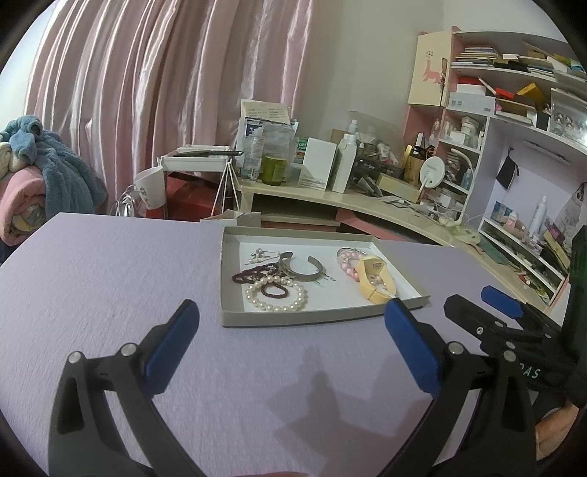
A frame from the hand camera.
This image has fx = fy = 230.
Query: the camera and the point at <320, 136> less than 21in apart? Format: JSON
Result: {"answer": false}
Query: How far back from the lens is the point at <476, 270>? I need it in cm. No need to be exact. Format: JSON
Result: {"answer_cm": 48}
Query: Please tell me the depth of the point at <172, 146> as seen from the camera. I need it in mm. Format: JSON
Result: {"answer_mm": 872}
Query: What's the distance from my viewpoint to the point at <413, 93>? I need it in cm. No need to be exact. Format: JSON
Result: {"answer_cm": 99}
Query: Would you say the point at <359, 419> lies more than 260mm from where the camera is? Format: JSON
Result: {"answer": false}
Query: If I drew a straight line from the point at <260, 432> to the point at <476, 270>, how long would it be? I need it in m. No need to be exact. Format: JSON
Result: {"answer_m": 0.65}
